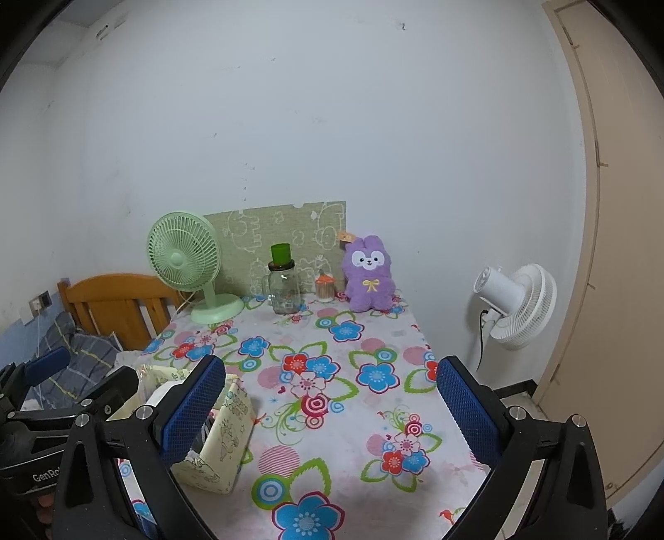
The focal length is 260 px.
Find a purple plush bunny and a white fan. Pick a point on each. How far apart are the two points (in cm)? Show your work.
Purple plush bunny: pixel (365, 265), depth ≈ 69.2 cm
White fan: pixel (522, 300), depth ≈ 61.4 cm
Difference across the image ≈ 49.7 cm
Depth difference = 69.2 - 61.4 = 7.8 cm
Straight-line distance = sqrt(difference across the image^2 + depth difference^2) = sqrt(49.7^2 + 7.8^2) = 50.3 cm
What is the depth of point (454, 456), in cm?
26.9
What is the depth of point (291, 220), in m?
0.755
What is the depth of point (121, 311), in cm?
83.9
